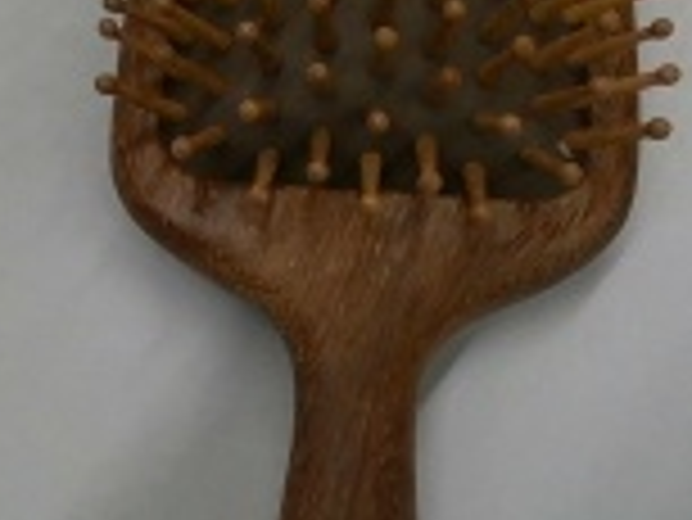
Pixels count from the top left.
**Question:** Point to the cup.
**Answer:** Not in the image

**Question:** Locate the hairbrush with one point.
**Answer:** (382, 29)

**Question:** Let me know the depth of the surface at (436, 517). Give it in centimetres. Roughly is fine. Digits only.
**Answer:** 15

